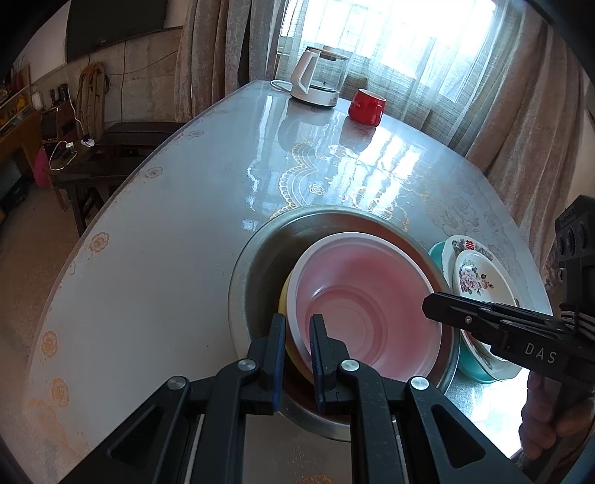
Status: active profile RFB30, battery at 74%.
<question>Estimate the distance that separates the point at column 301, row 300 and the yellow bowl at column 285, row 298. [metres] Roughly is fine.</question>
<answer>About 0.03 meters</answer>
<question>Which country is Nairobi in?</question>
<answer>Kenya</answer>
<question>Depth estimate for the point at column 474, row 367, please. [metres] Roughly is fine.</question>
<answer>About 0.15 meters</answer>
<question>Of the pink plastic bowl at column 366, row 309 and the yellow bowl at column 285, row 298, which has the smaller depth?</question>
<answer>The yellow bowl</answer>
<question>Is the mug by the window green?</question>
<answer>No, it's red.</answer>
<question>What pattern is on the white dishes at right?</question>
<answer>Floral</answer>
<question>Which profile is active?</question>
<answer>The active profile is RFB30.</answer>
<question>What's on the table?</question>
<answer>Kettle, mug, nested bowls, floral dishes</answer>
